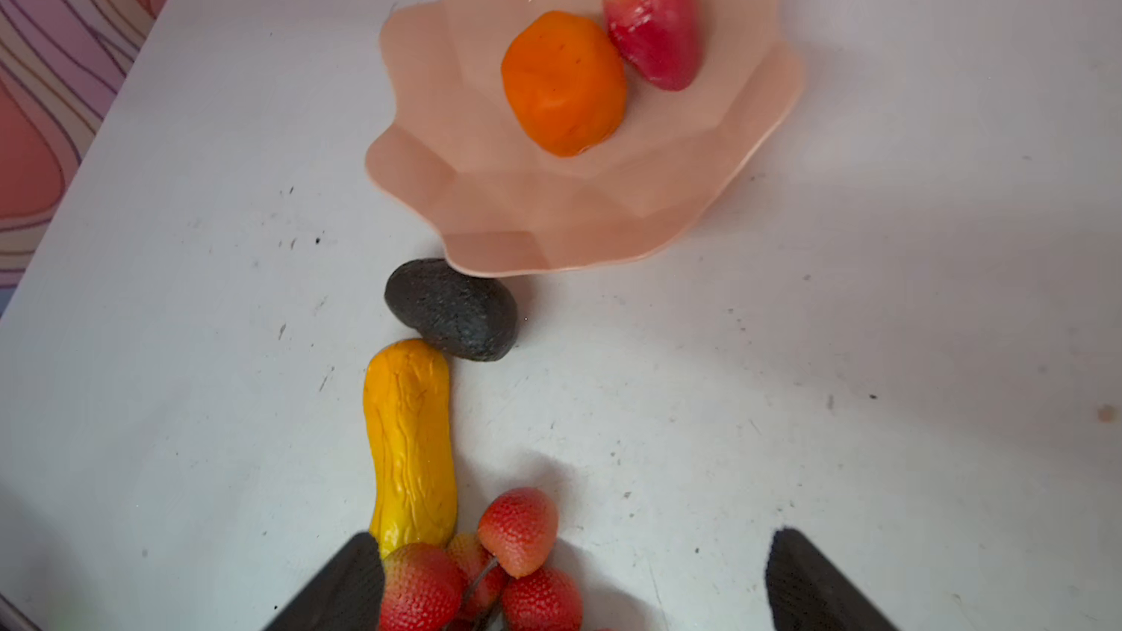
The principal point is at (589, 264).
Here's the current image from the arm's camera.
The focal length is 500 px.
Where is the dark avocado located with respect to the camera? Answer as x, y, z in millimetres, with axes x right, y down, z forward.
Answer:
(-64, 19, 280)
